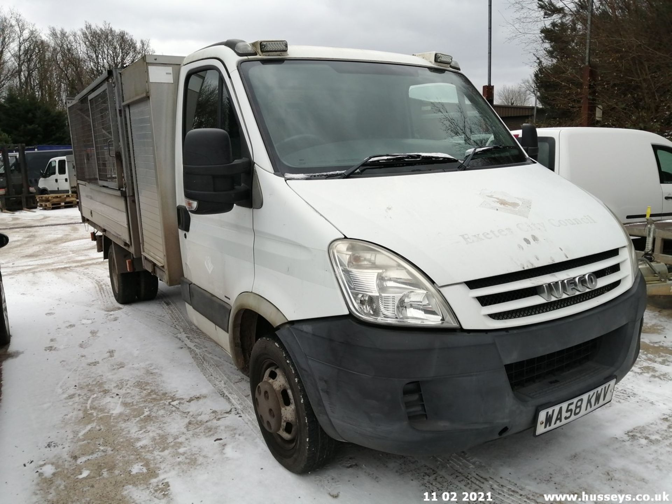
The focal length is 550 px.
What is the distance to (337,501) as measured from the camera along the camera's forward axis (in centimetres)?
275

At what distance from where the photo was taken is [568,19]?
17406 mm

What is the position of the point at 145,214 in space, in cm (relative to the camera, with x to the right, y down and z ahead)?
(-168, -33, 479)

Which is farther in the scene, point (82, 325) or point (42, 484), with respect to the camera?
point (82, 325)

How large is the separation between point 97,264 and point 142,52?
4618 cm

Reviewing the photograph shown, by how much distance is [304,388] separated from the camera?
104 inches

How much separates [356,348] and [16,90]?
50693mm

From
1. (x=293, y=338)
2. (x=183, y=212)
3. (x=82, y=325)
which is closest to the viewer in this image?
(x=293, y=338)

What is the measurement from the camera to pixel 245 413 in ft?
12.2

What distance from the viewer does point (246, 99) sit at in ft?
10.0

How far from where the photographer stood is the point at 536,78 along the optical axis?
72.9 ft

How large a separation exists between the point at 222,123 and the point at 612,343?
2.49 meters

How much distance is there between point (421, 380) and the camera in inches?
88.5

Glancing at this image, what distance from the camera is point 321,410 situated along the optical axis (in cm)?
251

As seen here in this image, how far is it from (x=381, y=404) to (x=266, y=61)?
2.10 meters

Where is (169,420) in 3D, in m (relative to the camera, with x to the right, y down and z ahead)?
(-1.13, 1.14, 3.70)

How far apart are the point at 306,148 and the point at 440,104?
1178mm

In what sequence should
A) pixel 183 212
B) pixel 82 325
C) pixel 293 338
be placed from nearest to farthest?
pixel 293 338 < pixel 183 212 < pixel 82 325

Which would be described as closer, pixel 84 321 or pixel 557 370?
pixel 557 370

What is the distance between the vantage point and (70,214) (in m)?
18.9

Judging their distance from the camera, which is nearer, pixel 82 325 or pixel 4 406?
pixel 4 406

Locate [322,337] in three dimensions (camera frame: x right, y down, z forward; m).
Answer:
(-0.06, 0.38, 2.40)

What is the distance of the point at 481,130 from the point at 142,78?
2.50 metres
